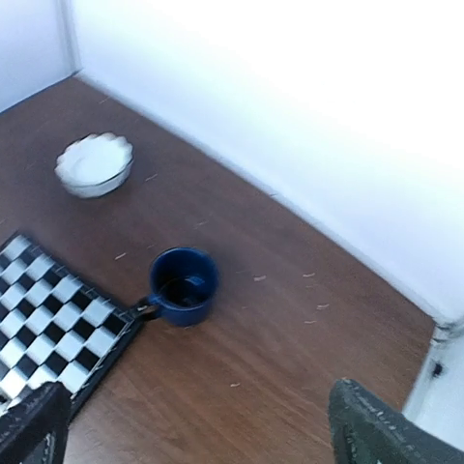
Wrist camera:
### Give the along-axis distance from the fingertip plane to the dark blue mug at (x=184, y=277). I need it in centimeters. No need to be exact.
35

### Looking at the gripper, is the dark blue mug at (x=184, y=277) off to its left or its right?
left

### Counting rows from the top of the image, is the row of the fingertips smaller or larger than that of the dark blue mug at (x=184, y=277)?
larger

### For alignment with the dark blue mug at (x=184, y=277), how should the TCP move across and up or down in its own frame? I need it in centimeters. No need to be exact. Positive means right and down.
[-2, 17]

